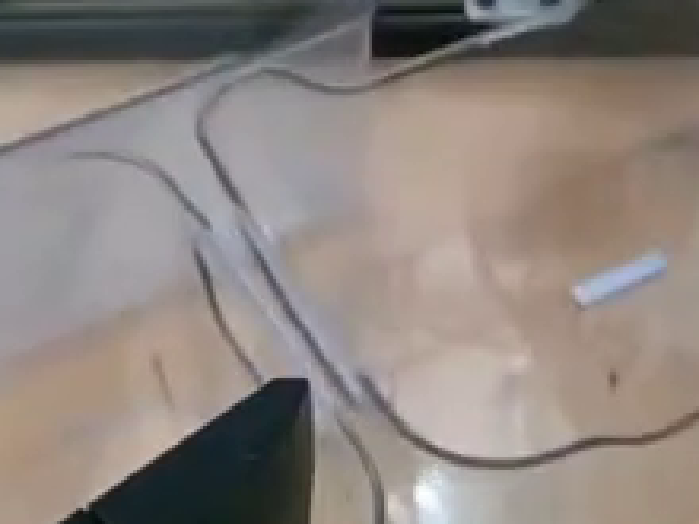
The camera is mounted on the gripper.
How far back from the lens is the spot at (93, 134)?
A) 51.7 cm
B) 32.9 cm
B
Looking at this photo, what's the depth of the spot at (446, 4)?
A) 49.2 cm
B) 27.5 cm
A
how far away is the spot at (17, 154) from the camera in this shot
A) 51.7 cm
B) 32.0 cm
B
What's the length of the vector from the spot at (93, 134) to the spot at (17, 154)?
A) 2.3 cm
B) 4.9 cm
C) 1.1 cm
A
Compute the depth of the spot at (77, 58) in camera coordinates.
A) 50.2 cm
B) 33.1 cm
A
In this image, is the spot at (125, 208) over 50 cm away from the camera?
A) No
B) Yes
A
